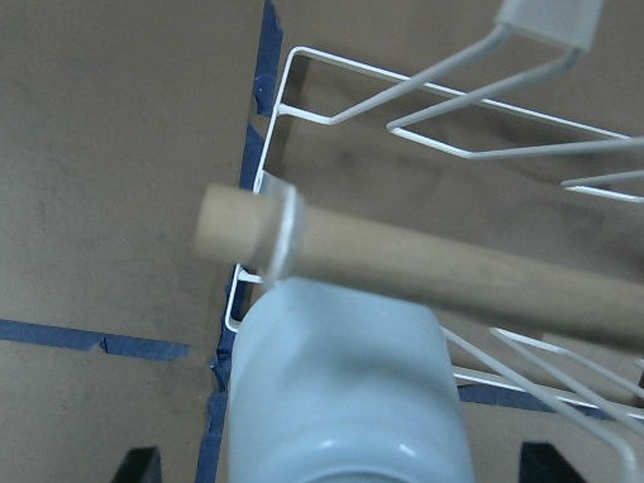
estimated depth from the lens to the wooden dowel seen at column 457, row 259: 10.6 cm
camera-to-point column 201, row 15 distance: 26.0 cm
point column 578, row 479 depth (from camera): 12.7 cm
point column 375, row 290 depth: 10.6 cm
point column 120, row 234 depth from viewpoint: 27.0 cm
